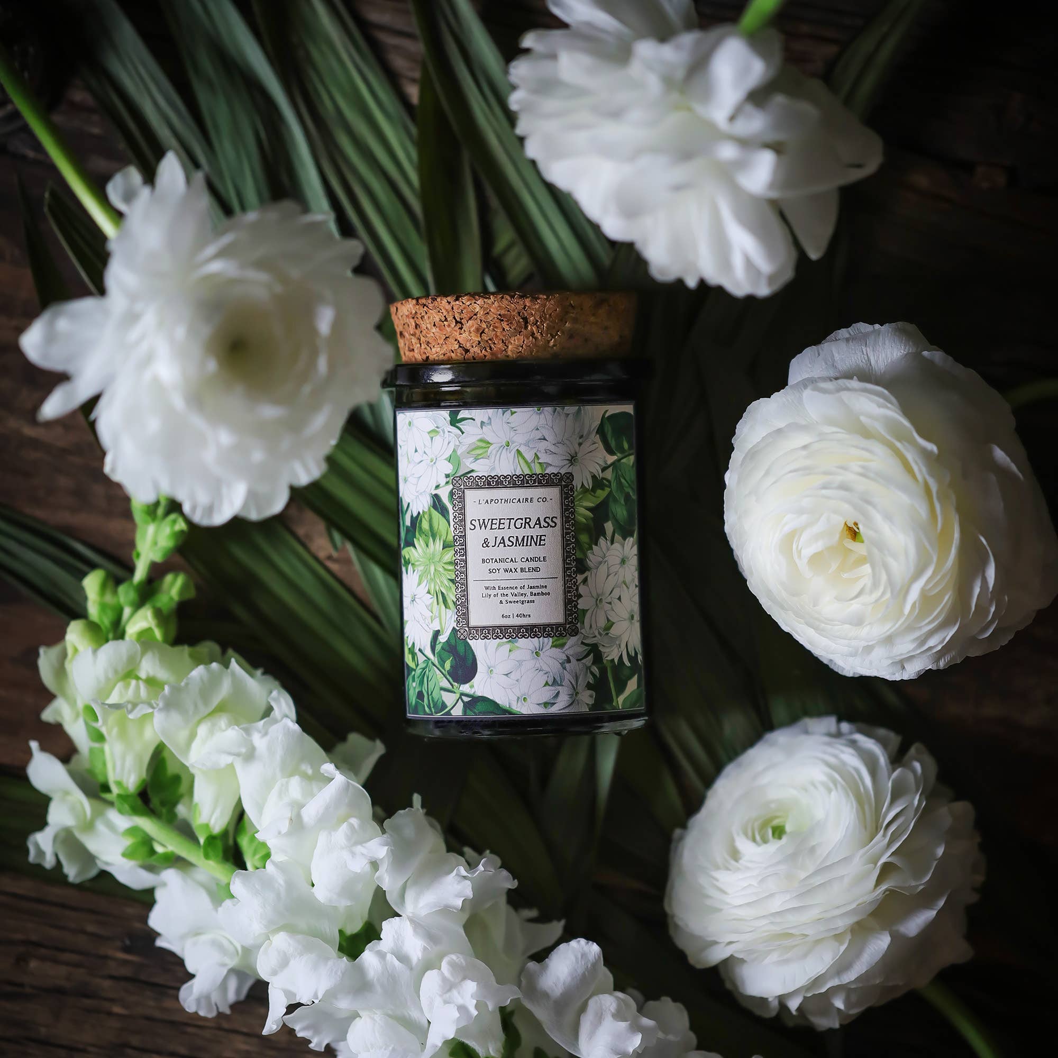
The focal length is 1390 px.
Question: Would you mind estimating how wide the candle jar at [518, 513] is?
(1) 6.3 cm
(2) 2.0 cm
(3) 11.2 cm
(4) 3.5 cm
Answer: 1

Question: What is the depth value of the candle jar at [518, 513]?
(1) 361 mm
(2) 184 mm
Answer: 1

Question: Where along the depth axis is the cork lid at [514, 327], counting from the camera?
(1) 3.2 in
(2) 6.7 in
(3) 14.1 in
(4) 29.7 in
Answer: 3

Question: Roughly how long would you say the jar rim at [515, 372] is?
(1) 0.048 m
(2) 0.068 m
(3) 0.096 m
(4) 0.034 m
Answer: 2

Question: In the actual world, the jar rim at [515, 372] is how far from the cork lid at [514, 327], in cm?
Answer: 1.2 cm.

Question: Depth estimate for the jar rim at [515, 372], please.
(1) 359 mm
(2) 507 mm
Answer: 1

